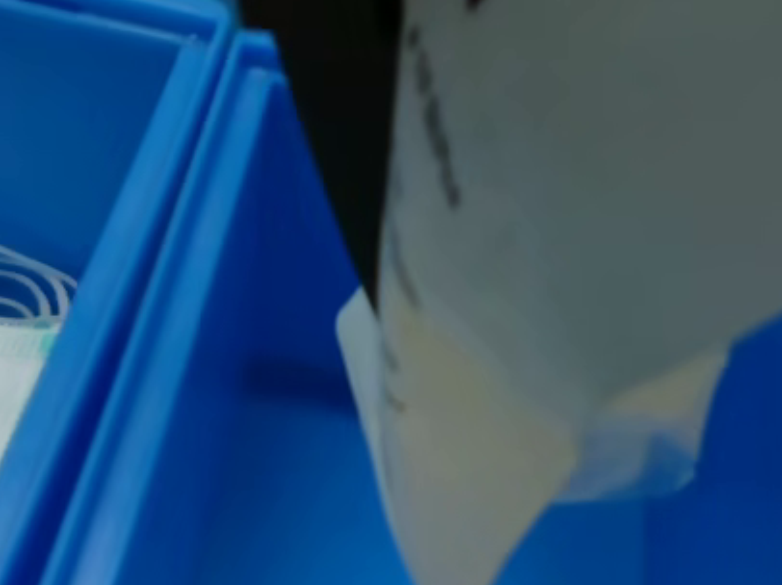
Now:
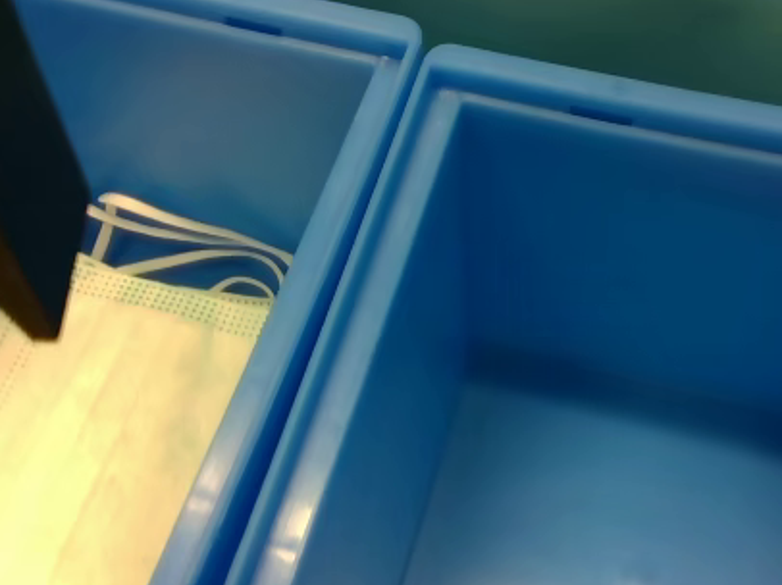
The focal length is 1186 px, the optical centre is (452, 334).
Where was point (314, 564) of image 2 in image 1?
[145, 521]
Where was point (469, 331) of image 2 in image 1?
[253, 346]
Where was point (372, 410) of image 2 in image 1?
[196, 374]
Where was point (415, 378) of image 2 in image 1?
[220, 365]
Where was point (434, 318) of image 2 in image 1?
[238, 307]
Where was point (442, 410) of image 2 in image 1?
[230, 420]
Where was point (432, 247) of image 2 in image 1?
[244, 225]
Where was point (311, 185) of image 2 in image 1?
[92, 187]
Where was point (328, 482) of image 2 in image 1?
[163, 431]
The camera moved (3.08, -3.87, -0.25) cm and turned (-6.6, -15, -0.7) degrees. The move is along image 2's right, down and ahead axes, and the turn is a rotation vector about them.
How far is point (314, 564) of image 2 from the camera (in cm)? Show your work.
Match in image 1: (145, 521)
Lens distortion: small
Corrected for the turn = (145, 521) rotated by (6.6, 15, 0.7) degrees = (463, 377)
Parallax in y = 377 - 564 = -187 px
Pixels from centre = 377 - 334 = 43 px
Depth = (focal length × move down - pixels from centre × move ahead) / parallax = (1186 × (-3.87) - 43 × (-0.25)) / (-187) = (-4589.82 - (-10.75)) / (-187) = -4579.07 / (-187) = 24.5 cm
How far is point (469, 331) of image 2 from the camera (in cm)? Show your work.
Match in image 1: (253, 346)
Lens distortion: small
Corrected for the turn = (253, 346) rotated by (6.6, 15, 0.7) degrees = (566, 208)
Parallax in y = 208 - 331 = -123 px
Pixels from centre = 208 - 334 = -126 px
Depth = (focal length × move down - pixels from centre × move ahead) / parallax = (1186 × (-3.87) - (-126) × (-0.25)) / (-123) = (-4589.82 - 31.5) / (-123) = -4621.32 / (-123) = 37.6 cm
